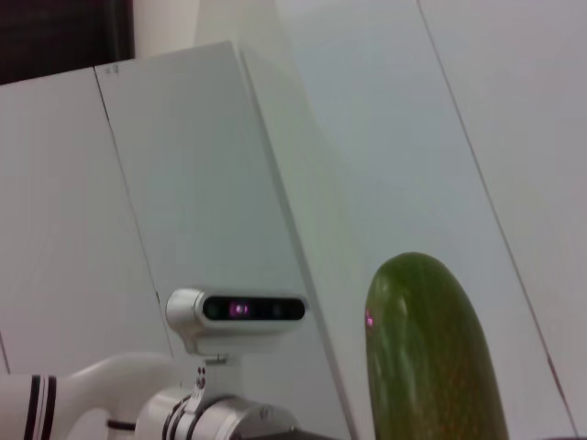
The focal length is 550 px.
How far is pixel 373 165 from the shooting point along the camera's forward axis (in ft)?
2.939

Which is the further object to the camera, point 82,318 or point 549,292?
point 82,318

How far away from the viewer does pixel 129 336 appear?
1314mm

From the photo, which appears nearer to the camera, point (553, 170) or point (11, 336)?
point (553, 170)

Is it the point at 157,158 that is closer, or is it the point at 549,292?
the point at 549,292

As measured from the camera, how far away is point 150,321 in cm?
132.6

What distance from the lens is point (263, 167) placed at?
1.422m

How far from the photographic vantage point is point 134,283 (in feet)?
4.362

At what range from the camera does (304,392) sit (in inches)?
54.08

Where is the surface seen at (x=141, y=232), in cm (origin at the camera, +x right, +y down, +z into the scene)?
(-38.2, 2.4, 134.6)

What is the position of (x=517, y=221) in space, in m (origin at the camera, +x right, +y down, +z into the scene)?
(0.244, -0.001, 0.626)

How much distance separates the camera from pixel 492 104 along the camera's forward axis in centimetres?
60.8

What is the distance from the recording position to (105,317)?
130.8 cm

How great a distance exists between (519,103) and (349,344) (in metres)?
0.788

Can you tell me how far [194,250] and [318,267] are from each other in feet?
1.017

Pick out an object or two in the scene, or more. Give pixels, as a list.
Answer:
- cucumber (431, 358)

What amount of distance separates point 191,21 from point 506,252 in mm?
1378

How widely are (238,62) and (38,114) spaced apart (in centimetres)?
49.7
